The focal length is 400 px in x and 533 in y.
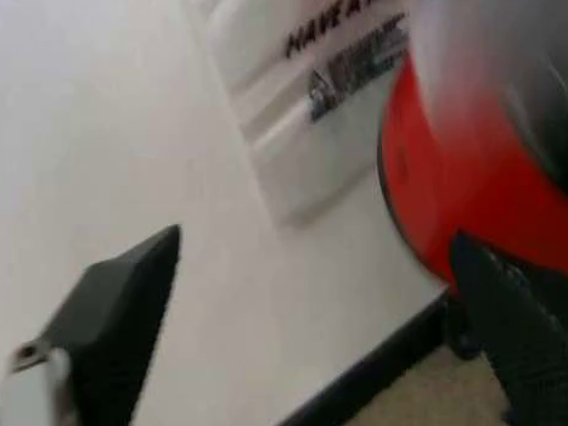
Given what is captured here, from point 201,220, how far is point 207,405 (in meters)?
0.165

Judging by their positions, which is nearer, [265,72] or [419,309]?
[265,72]

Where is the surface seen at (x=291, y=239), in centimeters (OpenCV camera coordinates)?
(0.9, 2.2, 41.6)

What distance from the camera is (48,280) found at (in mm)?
356

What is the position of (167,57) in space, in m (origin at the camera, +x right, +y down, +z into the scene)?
(-0.099, -0.099, 0.344)

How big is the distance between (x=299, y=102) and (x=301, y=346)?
0.685ft

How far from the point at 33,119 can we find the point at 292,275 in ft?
0.860

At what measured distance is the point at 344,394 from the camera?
480 mm

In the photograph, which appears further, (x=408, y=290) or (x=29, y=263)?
(x=408, y=290)

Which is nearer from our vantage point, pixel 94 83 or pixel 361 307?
pixel 94 83

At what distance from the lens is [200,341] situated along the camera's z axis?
1.360 feet

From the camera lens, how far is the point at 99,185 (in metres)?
0.351

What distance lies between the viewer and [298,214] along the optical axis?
0.401 m

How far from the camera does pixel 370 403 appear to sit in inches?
19.39

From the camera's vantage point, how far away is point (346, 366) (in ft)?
1.579

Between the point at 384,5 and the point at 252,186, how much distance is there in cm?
17.8

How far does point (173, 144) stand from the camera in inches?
14.22

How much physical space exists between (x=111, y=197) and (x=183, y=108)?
0.290ft

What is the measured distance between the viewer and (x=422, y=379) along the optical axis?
48.6cm

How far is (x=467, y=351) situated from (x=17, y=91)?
20.06 inches

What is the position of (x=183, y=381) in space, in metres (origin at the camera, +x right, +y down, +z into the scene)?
(-0.108, 0.137, 0.419)
